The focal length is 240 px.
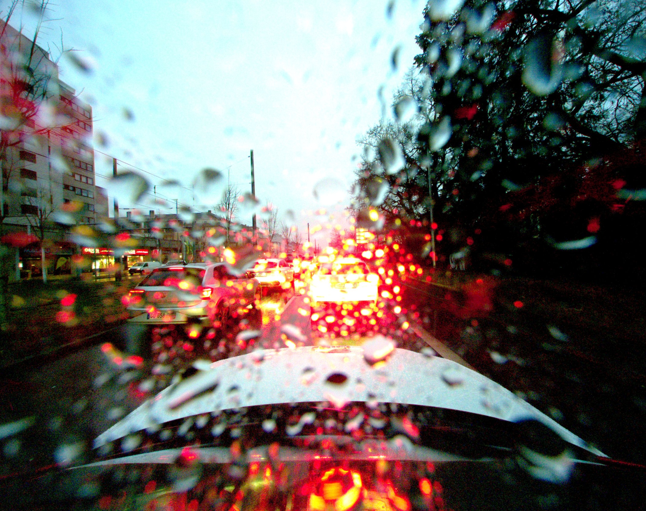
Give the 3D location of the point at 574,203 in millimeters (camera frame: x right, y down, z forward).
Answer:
(6064, -1220, 5936)

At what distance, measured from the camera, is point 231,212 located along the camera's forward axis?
14.5m

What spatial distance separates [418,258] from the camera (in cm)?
1692

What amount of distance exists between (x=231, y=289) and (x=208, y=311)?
3.27ft

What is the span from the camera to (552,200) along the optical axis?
6141 millimetres

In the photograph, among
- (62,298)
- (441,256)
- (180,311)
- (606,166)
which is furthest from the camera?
(441,256)

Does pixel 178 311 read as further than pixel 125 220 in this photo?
No

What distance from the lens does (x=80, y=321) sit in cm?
550

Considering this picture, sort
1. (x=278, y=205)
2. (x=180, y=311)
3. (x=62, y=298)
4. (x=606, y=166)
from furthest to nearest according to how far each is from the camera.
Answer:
(x=278, y=205), (x=62, y=298), (x=606, y=166), (x=180, y=311)

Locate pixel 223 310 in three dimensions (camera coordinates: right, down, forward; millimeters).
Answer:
(-2153, 1154, 5001)

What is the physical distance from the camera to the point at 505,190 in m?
8.27

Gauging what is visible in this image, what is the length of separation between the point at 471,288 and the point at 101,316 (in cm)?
1052

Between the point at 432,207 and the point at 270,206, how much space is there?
52.5 ft

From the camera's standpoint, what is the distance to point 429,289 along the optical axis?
9.54 m

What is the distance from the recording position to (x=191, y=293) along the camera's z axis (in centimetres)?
452

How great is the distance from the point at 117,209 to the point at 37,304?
1408 cm

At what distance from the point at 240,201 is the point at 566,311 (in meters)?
14.4

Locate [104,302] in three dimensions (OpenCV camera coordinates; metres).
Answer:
(-7.83, 1.67, 8.46)

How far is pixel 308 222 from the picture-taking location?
61.2 m

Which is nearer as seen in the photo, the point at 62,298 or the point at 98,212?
the point at 62,298

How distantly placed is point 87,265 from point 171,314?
2213 inches

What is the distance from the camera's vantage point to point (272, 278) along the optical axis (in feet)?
34.8

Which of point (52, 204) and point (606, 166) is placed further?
point (52, 204)
